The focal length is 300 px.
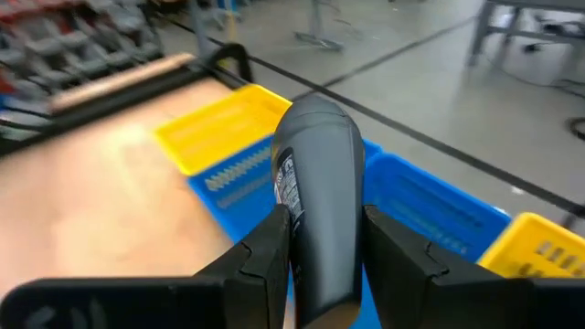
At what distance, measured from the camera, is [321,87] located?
2.294 m

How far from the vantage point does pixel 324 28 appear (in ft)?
10.837

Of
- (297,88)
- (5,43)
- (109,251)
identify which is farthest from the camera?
(297,88)

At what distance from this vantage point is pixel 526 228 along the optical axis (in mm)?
205

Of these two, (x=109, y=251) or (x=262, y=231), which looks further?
(x=109, y=251)

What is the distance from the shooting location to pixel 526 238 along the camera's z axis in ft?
0.684

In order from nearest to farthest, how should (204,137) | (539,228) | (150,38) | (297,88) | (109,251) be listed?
(539,228)
(109,251)
(204,137)
(150,38)
(297,88)

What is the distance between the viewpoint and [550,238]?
213mm

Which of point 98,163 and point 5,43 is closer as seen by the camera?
point 98,163

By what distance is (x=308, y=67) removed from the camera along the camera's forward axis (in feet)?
8.570

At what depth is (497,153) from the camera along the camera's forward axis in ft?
5.036

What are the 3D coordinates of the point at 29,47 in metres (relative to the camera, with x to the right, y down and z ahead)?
(-1.412, -0.632, 1.565)

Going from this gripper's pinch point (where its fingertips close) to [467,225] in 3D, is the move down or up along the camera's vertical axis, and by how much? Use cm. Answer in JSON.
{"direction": "down", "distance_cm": 2.7}

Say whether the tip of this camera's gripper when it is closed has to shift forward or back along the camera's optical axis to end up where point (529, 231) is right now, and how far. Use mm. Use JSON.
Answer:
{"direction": "forward", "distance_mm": 100}

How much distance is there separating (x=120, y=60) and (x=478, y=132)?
2.211m

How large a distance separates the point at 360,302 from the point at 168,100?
1.753 ft

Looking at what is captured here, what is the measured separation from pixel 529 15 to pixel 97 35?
3169mm

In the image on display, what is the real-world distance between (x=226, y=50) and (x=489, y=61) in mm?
2522

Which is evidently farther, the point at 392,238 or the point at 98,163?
the point at 98,163

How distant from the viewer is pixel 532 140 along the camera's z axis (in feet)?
5.196

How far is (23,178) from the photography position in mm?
399

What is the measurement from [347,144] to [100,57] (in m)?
2.165

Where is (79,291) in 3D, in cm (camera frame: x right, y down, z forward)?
(-2.5, 1.5, 3.4)

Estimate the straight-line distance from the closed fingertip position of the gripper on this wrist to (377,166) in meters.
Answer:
0.164

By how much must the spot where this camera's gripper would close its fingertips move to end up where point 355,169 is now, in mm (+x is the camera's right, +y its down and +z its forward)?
(10, -17, -9)

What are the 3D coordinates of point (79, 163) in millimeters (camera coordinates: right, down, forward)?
(-303, -4, 413)

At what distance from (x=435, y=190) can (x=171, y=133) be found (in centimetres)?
29.4
